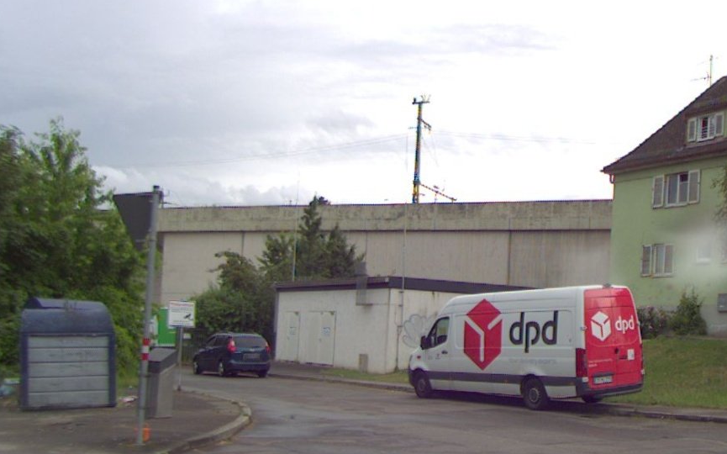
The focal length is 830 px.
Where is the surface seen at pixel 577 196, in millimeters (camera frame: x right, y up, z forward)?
(13281, 1835, 50732)

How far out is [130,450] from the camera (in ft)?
32.1

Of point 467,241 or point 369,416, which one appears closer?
point 369,416

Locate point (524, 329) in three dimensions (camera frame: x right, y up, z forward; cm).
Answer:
(356, -214, 1783)

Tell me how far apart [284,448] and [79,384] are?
5.51 meters

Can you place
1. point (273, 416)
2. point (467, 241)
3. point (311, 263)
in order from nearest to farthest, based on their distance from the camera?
point (273, 416), point (311, 263), point (467, 241)

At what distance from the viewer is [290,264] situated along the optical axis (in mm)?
41006

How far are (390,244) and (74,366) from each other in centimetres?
4270

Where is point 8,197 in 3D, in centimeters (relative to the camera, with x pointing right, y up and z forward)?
(-885, 63, 2191)

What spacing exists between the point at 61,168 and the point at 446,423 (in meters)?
16.2

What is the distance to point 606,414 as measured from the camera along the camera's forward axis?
1519 centimetres

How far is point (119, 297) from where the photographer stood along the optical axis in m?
24.8

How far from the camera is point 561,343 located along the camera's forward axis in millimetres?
16851

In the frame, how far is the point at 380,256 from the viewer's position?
56.8 meters

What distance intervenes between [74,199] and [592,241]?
109ft

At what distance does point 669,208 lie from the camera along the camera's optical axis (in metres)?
35.0

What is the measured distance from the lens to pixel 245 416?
1373 cm

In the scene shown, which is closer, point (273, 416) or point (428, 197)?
point (273, 416)

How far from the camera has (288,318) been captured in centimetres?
3864

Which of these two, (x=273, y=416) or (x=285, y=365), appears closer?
(x=273, y=416)

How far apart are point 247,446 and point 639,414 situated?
8.28 m

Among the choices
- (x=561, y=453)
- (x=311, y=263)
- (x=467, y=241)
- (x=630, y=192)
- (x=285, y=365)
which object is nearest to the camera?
(x=561, y=453)

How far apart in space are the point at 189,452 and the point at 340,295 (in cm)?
2461
